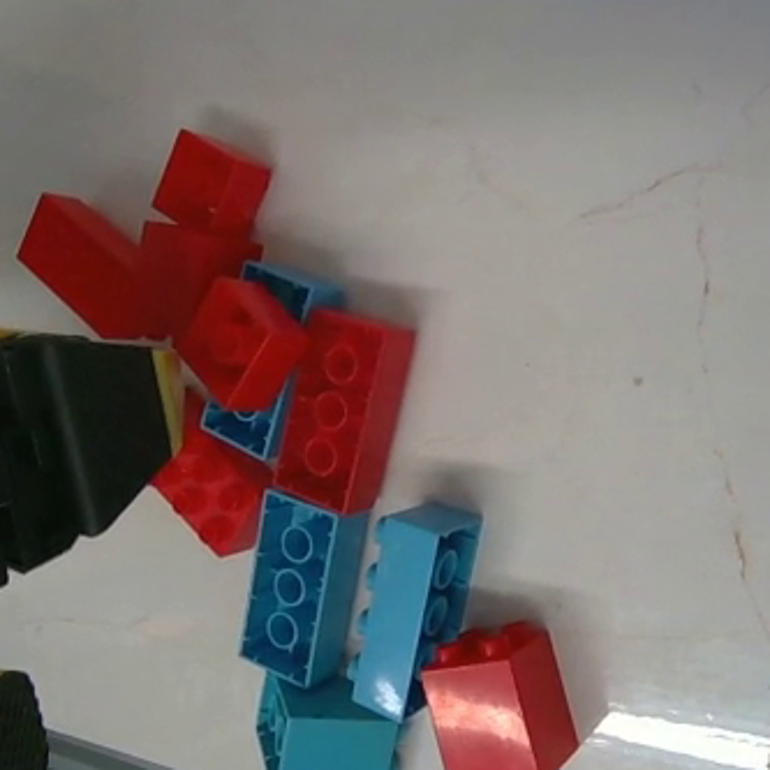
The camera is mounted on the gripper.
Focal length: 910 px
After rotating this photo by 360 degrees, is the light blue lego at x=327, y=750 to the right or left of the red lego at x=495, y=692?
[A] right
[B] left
[B]

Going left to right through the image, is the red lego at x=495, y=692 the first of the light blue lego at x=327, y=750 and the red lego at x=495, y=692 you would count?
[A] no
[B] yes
[A]

